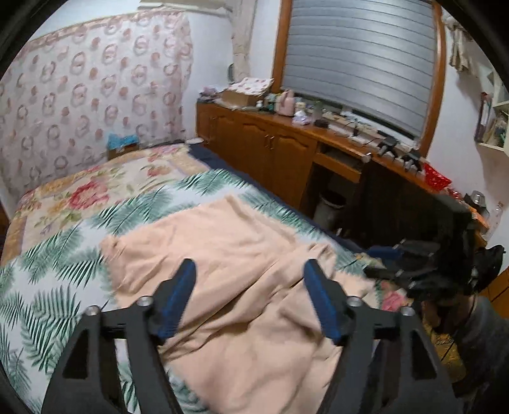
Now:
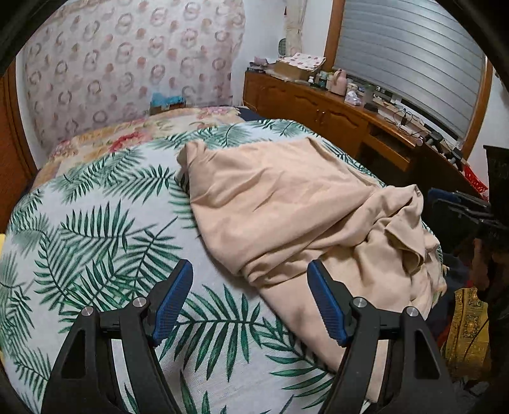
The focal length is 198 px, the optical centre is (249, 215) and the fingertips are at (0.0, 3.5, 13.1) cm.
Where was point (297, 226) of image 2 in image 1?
[184, 315]
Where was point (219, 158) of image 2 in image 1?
[127, 251]
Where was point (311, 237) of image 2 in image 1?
[199, 322]
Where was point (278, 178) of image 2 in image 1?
[176, 264]
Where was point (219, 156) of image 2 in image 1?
[127, 250]
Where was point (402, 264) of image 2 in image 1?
[303, 333]
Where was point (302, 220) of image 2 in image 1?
[187, 312]
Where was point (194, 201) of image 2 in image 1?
[115, 290]
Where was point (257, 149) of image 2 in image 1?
[170, 223]
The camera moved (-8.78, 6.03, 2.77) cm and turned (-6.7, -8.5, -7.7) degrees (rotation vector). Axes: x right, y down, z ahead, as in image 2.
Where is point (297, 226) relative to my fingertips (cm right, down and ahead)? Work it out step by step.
Same point in image 1: (184, 315)
Lens distortion: too large to triangulate
Estimated depth: about 15.8 cm
Right of the camera = (x - centre x) * depth / focal length = (297 - 249) * 15.8 / 198 = 3.8 cm
Down from the camera = (y - centre y) * depth / focal length = (226 - 215) * 15.8 / 198 = 0.9 cm
From the fingertips = (right, down, depth) - fingertips = (3.8, 0.9, 15.8) - (0.0, 3.5, 13.1) = (3.8, -2.6, 2.7) cm
Between the fingers? no
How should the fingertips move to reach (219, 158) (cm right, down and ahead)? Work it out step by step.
Same point in image 1: (127, 251)
Lens distortion: too large to triangulate
Estimated depth: about 19.8 cm
Right of the camera: about -3.2 cm
Down from the camera: about -5.9 cm
From the fingertips = (right, down, depth) - fingertips = (-3.2, -5.9, 19.8) - (0.0, 3.5, 13.1) = (-3.2, -9.4, 6.7) cm
Between the fingers? no
